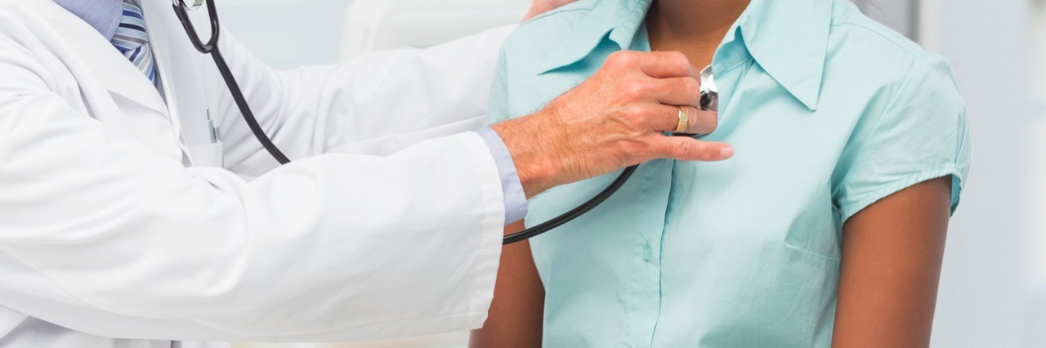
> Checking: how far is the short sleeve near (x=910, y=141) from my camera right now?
43.0 in
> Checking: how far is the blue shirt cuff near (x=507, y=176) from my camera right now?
46.0 in
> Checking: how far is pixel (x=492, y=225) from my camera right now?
45.9 in
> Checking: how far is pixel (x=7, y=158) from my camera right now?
42.9 in
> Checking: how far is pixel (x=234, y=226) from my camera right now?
44.7 in
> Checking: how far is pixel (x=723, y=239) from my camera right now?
44.5 in
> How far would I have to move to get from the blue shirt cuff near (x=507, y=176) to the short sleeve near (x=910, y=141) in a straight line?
12.3 in
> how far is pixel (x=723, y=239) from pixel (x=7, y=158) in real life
21.4 in
